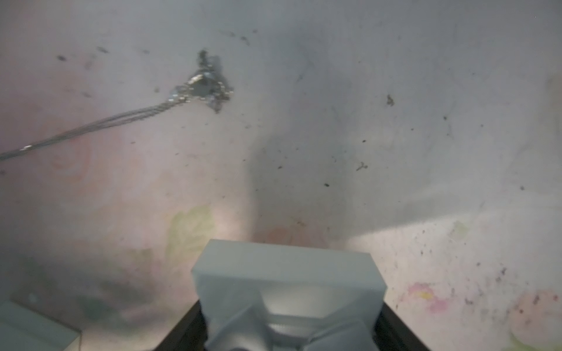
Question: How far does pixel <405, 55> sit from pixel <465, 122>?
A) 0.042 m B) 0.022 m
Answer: A) 0.042 m

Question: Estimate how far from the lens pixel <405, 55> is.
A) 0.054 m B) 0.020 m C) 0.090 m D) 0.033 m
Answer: C) 0.090 m

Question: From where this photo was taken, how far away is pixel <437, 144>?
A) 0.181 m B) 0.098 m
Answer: B) 0.098 m

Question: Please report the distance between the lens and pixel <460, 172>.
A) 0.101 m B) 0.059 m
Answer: A) 0.101 m

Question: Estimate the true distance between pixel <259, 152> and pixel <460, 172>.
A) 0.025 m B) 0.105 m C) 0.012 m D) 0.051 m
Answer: B) 0.105 m

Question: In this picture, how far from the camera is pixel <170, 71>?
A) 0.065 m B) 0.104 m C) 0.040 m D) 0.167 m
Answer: B) 0.104 m

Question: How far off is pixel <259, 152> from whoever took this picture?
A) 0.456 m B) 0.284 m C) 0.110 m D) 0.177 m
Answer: C) 0.110 m

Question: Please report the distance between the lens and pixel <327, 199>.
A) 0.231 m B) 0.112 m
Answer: B) 0.112 m

